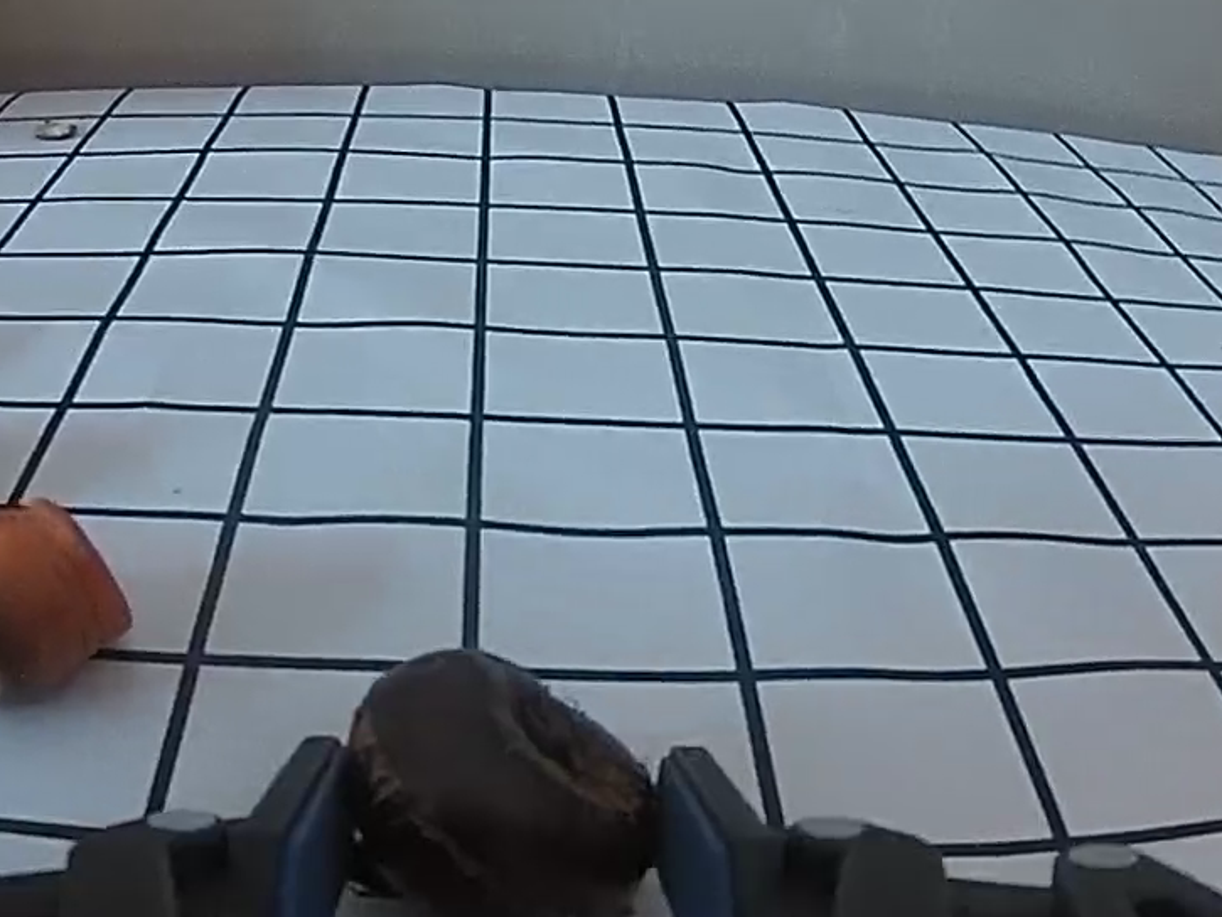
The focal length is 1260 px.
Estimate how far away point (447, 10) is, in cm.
47.8
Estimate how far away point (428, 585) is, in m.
0.232
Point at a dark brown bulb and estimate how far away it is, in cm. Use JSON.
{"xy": [501, 794], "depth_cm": 12.9}
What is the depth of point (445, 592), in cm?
23.1
